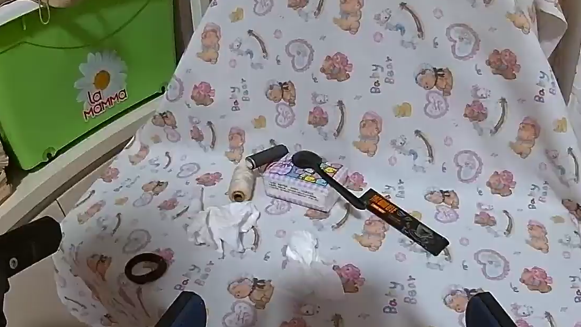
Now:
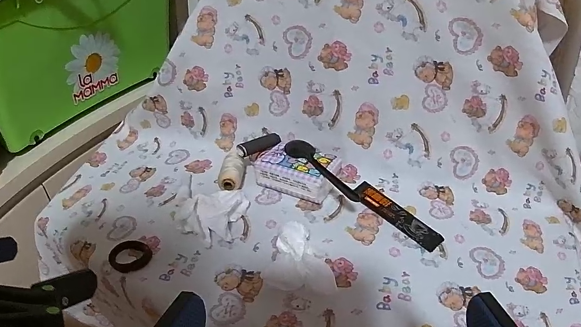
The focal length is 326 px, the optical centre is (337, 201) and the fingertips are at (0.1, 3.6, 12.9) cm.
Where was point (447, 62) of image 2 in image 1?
[446, 68]
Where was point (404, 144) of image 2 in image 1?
[408, 150]
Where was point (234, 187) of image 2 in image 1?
[244, 198]
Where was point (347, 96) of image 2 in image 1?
[351, 105]
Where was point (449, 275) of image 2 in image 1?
[454, 278]
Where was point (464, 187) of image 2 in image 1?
[469, 190]
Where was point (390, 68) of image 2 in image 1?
[390, 76]
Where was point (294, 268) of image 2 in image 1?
[303, 276]
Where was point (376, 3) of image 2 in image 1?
[374, 14]
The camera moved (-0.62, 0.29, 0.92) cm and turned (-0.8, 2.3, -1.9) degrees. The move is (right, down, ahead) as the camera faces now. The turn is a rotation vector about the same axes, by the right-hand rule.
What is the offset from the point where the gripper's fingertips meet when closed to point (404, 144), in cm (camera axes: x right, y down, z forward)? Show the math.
In image 1: (408, 150)
Lens distortion: small
Without the rotation = (408, 150) rotated by (0.8, -2.3, 1.9) degrees = (396, 148)
Shift in x = 396 - 404 = -8 px, too small to triangulate
Depth by eye ≈ 33.0 cm
Right of the camera ≈ 7.0 cm
Down from the camera ≈ -5.9 cm
From the fingertips = (right, down, depth) - fingertips = (7.0, -5.9, 33.0) - (0.1, 3.6, 12.9) = (6.9, -9.5, 20.1) cm
Between the fingers? no
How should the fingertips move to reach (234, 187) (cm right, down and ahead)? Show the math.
In image 1: (244, 198)
Lens distortion: small
Without the rotation = (244, 198) rotated by (0.8, -2.3, 1.9) degrees = (230, 190)
Shift in x = 230 - 234 = -4 px, too small to triangulate
Depth by eye ≈ 30.5 cm
Right of the camera ≈ -9.9 cm
Down from the camera ≈ -1.4 cm
From the fingertips = (right, down, depth) - fingertips = (-9.9, -1.4, 30.5) - (0.1, 3.6, 12.9) = (-10.0, -5.0, 17.6) cm
Between the fingers? no
